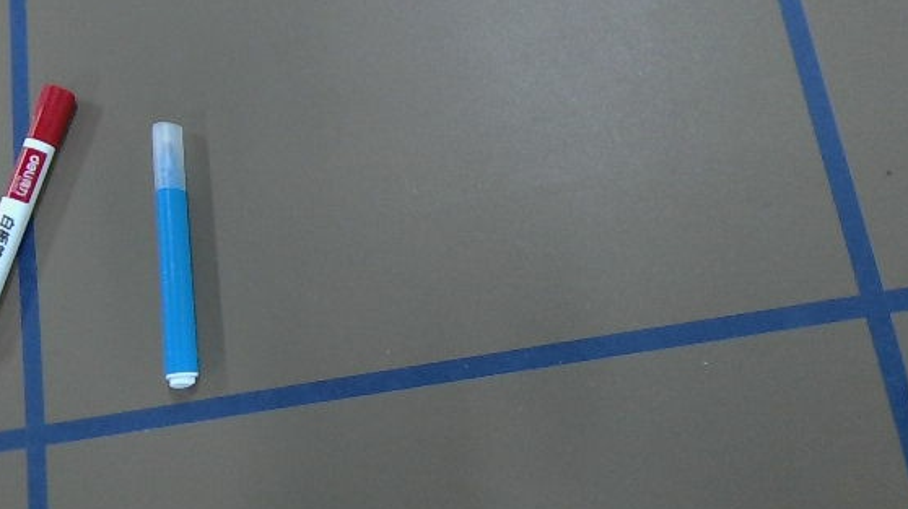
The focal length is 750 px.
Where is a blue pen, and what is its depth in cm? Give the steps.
Location: (168, 147)
Opposite edges: (167, 122), (182, 388)
Span in the image = sqrt((182 - 167)^2 + (388 - 122)^2) = 266 px
True span ≈ 13.5 cm
Depth = focal length * true span / span in the image = 750 * 13.5 / 266 = 38.1 cm
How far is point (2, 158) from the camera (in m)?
0.404
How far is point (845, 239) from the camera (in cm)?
33.4
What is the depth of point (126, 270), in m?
0.380
